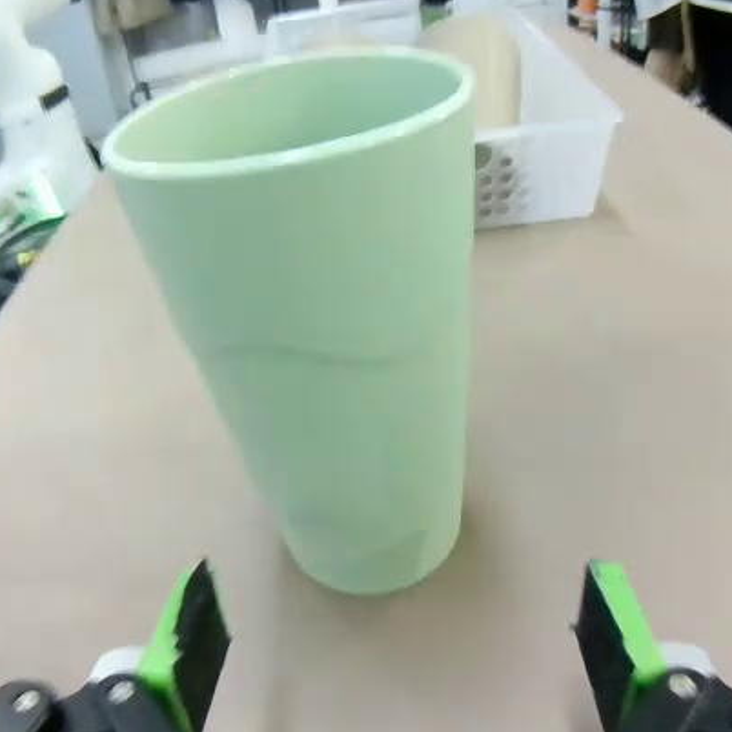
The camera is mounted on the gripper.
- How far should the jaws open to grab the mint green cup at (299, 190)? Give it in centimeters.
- about 7.1 centimeters
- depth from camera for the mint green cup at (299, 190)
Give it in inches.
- about 4.5 inches
